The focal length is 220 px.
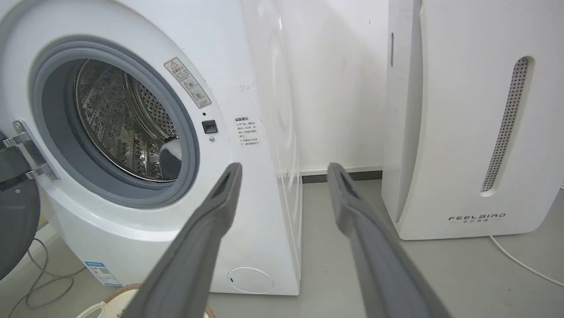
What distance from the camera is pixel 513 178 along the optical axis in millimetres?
487

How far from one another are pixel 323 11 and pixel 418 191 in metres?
0.604

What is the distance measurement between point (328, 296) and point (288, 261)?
183mm

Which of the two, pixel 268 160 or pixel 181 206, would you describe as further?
pixel 181 206

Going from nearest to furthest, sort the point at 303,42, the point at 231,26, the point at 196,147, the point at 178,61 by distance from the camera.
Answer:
1. the point at 231,26
2. the point at 178,61
3. the point at 196,147
4. the point at 303,42

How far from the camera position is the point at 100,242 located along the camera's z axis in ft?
1.734

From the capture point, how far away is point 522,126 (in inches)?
16.73

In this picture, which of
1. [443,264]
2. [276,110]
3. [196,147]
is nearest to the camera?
[196,147]

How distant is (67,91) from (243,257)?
0.519 metres

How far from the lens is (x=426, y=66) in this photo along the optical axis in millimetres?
406

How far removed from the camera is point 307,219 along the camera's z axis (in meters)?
0.800

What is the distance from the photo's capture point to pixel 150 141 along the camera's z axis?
631mm

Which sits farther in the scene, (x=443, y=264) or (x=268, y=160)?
(x=443, y=264)

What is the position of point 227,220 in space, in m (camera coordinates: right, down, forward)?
(-0.021, 0.025, 0.086)

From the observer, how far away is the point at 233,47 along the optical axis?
28.1 cm

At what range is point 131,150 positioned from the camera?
595 mm

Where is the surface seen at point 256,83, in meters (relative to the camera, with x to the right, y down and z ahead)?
(-0.034, -0.105, 0.302)

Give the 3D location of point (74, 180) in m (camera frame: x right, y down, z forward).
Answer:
(-0.462, 0.051, 0.466)

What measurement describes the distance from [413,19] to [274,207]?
17.37 inches

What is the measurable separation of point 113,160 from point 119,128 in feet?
0.308

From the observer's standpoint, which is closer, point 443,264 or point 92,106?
point 92,106

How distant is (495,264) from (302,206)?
1.841 feet

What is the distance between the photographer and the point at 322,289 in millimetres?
569
